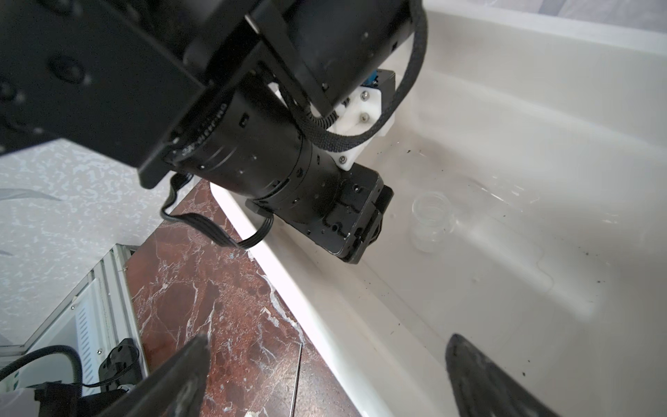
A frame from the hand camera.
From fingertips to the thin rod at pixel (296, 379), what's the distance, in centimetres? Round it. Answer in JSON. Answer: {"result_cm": 24}
